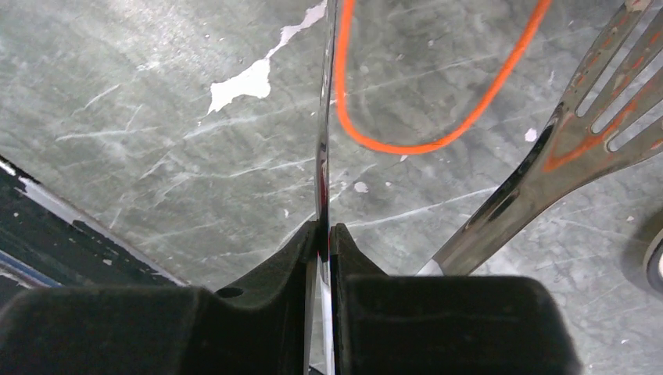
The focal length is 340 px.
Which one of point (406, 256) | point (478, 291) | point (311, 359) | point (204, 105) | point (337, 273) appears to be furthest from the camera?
point (311, 359)

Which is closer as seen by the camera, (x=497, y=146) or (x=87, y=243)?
(x=497, y=146)

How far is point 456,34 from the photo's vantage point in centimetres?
15.4

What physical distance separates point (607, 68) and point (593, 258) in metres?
0.131

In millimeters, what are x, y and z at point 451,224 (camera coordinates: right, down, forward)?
(70, 24, 208)

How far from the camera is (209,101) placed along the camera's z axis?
0.166 meters

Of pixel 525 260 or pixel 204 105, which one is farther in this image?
pixel 525 260

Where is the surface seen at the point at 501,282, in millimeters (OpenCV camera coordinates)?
(17, 10, 34)

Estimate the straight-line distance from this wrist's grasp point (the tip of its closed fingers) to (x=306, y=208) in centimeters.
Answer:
5.2

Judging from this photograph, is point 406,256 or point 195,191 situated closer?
point 195,191

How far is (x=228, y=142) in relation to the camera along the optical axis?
17.7cm

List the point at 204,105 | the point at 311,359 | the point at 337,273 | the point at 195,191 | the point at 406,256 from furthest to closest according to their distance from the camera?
the point at 311,359
the point at 406,256
the point at 195,191
the point at 204,105
the point at 337,273

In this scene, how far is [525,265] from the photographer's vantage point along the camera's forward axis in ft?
0.747

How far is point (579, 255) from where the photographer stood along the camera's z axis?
22.5 cm

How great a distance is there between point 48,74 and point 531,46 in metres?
0.226

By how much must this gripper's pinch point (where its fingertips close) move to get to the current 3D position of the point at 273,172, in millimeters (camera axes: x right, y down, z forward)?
(-30, -26, 37)

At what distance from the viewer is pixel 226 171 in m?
0.186

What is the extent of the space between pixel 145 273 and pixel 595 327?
0.336 metres

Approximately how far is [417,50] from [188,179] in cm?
13.7

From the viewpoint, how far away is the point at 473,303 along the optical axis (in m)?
0.033

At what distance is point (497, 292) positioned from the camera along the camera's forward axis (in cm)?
3.3

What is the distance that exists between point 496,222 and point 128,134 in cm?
20.4

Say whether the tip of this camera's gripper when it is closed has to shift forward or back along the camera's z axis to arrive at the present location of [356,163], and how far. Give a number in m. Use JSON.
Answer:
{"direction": "forward", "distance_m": 0.036}

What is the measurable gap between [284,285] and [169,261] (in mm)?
171

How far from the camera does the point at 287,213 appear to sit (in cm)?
20.1

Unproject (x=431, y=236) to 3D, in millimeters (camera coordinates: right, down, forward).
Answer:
(59, 32, 213)

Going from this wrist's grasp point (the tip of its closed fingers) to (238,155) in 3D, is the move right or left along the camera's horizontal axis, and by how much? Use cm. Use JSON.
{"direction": "left", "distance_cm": 4.7}
